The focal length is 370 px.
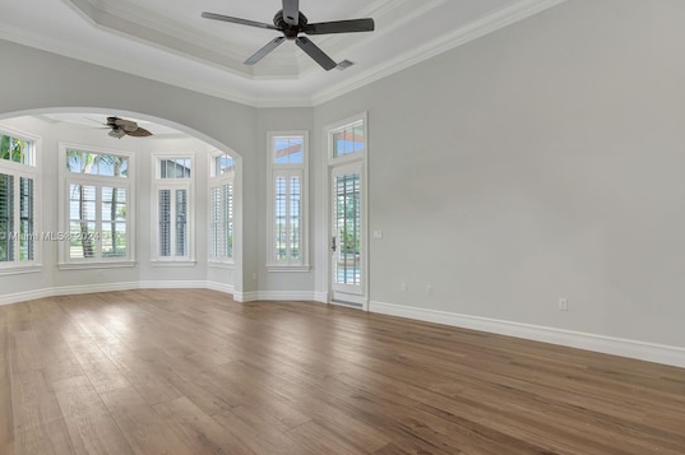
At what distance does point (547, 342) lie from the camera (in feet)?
12.4

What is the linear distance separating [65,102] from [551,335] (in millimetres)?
6302

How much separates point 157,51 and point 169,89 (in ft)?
2.54

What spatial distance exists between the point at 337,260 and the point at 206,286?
3735 mm

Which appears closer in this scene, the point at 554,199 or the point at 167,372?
the point at 167,372

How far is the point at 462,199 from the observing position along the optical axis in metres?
4.54

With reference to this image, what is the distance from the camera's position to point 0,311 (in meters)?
5.59

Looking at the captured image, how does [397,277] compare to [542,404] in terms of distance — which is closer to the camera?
[542,404]

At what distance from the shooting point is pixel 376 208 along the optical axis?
5.58m

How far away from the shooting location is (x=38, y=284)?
6.93 metres

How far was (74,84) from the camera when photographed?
4861 mm

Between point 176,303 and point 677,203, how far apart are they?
6.57 m

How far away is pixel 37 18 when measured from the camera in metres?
4.24

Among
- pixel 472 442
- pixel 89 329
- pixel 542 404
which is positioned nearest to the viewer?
pixel 472 442

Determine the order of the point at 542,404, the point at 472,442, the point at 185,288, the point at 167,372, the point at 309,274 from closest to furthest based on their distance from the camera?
1. the point at 472,442
2. the point at 542,404
3. the point at 167,372
4. the point at 309,274
5. the point at 185,288

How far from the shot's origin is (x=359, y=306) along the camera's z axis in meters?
5.87

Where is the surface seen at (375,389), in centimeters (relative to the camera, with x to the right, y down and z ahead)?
(24, 116, 264)

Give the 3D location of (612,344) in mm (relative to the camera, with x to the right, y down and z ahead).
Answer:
(2483, 1079, 3397)

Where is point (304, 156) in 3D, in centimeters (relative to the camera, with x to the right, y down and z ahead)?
(-68, -126, 666)

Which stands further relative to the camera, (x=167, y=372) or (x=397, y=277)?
(x=397, y=277)

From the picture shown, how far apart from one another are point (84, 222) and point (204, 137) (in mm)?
3601

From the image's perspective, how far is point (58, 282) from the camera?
7.27 meters

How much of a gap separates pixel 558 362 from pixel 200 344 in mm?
3368
